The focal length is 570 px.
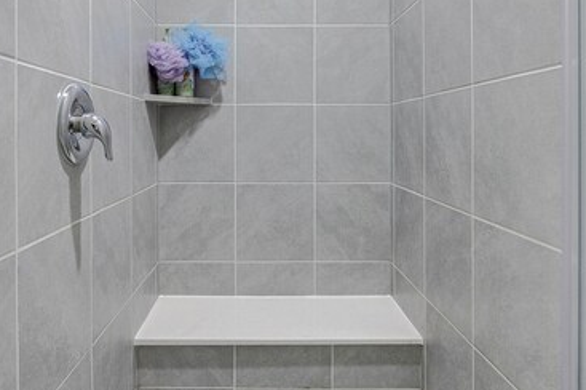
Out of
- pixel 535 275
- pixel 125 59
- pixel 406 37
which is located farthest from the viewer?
pixel 406 37

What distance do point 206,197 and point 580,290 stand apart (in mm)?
1603

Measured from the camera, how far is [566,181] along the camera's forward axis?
512mm

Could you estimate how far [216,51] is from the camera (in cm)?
188

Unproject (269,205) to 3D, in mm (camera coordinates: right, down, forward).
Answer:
(-86, 38, 2020)

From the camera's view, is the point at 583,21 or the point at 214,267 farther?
the point at 214,267

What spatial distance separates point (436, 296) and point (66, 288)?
90cm

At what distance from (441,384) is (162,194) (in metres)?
1.12

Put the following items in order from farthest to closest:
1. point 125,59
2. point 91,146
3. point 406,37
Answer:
point 406,37, point 125,59, point 91,146

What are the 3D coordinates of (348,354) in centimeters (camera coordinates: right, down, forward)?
(16, 46, 163)

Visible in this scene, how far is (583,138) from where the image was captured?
19.5 inches

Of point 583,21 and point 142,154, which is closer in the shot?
point 583,21

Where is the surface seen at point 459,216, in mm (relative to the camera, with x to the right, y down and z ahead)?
(373, 49, 1278)

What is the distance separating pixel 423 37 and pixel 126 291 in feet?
3.44

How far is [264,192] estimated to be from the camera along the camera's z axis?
2.02 metres

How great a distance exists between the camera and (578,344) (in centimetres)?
51

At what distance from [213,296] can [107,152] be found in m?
1.13

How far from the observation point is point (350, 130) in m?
2.01

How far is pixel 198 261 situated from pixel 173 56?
28.1 inches

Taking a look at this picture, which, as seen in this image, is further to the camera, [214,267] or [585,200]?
[214,267]

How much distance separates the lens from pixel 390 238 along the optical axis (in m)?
2.03

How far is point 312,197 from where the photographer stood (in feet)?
6.63

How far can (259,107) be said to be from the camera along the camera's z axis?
6.57ft
